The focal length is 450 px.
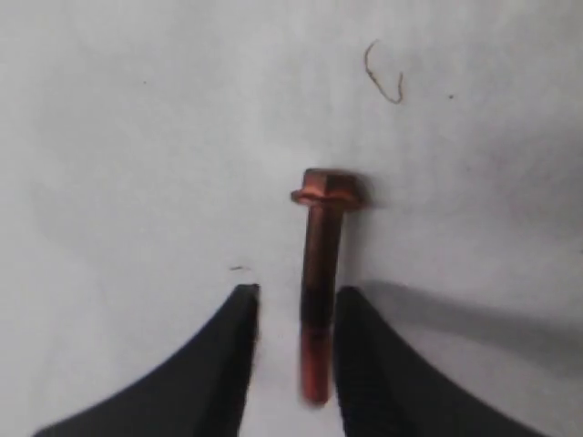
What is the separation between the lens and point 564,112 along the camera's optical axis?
9.5 centimetres

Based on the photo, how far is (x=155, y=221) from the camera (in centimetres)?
17.4

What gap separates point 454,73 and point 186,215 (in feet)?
0.337

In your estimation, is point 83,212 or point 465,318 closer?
point 465,318

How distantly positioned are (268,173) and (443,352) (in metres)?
0.072

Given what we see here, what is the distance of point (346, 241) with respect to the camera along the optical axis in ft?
0.428

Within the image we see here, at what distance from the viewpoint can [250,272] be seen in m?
0.154

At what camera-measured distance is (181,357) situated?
8.3cm

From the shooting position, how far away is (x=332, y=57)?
4.68 inches

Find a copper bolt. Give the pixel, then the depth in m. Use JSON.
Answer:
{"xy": [321, 274], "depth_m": 0.120}

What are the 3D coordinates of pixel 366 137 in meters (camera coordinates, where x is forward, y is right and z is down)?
(0.119, 0.019, -0.017)

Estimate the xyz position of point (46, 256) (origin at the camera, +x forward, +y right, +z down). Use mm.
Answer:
(224, -123, 28)

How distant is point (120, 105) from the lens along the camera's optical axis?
0.167 m

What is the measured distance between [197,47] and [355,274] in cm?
8.6

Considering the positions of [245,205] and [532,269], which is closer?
[532,269]

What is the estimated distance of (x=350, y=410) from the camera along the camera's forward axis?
0.103 meters

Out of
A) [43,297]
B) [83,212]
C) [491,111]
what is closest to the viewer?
[491,111]

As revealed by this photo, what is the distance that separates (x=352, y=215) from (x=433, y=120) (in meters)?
0.034
